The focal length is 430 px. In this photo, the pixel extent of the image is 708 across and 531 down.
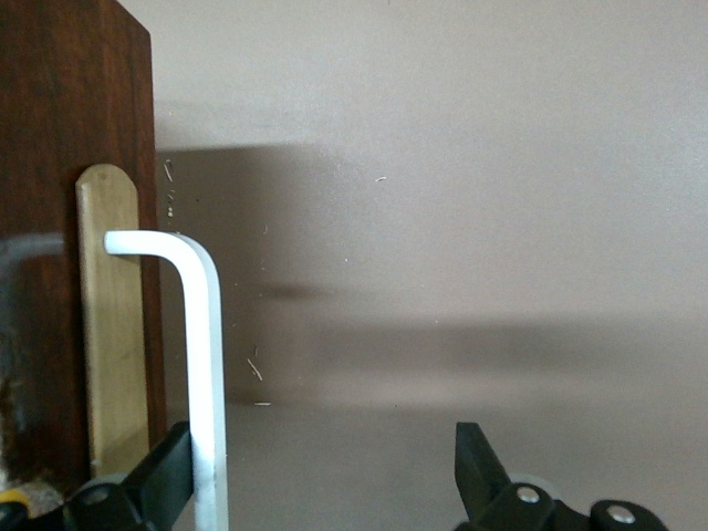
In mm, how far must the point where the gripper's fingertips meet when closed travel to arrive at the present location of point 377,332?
118

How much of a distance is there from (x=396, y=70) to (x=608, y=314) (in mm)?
200

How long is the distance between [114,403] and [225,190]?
166 millimetres

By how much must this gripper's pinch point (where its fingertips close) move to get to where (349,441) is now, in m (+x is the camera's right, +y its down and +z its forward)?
(0.005, 0.052, 0.121)

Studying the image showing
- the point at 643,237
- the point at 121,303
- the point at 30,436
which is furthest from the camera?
the point at 643,237

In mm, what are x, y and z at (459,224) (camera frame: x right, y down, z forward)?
(64, -29, 267)

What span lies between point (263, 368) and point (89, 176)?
0.178m

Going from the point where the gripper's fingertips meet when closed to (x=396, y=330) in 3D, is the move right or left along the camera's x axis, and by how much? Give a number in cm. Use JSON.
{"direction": "right", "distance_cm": 3.5}

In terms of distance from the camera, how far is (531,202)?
0.860ft

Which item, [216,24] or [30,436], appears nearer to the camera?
[30,436]

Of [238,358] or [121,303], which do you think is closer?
[121,303]

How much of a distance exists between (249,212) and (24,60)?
0.519ft

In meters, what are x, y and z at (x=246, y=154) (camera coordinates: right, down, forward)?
(-0.072, -0.075, 0.275)

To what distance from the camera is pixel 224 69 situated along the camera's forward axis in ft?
0.893

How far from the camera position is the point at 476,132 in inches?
10.29

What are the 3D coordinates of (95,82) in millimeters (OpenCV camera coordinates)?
(-91, -66, 148)

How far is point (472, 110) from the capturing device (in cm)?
26.1

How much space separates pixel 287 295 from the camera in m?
0.281

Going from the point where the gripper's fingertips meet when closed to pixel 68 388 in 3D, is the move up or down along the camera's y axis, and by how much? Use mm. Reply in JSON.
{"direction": "up", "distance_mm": 26}

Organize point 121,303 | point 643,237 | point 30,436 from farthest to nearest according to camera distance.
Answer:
point 643,237
point 121,303
point 30,436

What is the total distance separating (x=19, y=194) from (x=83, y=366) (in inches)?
2.20

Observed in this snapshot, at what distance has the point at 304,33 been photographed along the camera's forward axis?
0.266m

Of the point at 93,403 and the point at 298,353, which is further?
the point at 298,353

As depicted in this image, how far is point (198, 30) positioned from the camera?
27.2cm

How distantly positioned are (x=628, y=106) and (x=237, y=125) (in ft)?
0.786

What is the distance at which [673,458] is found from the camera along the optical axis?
10.55 inches

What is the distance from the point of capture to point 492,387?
27.4cm
